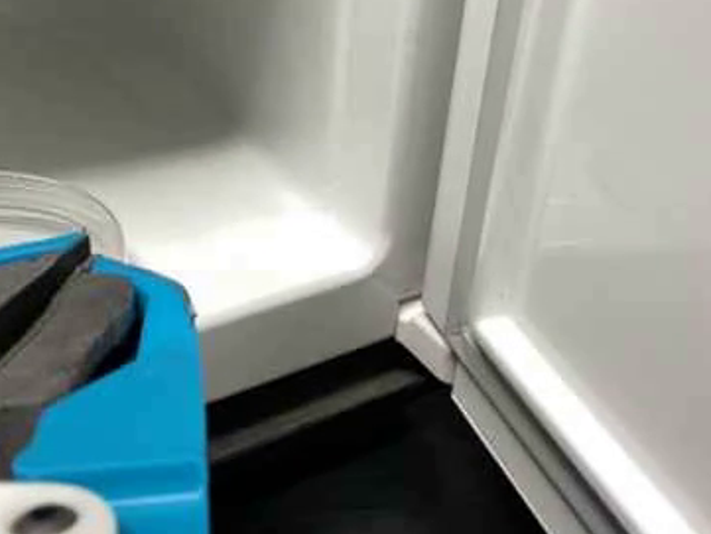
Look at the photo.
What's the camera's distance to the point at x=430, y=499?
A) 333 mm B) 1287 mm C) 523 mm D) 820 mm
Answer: A
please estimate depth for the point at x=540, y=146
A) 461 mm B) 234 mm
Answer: B
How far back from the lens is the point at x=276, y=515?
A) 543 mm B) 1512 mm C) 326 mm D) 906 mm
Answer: C
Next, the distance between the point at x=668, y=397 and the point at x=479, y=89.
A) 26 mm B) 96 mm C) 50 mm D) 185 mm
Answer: B
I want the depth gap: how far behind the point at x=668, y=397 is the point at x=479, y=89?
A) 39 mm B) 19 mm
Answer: A
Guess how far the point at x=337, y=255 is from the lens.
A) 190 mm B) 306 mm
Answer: B
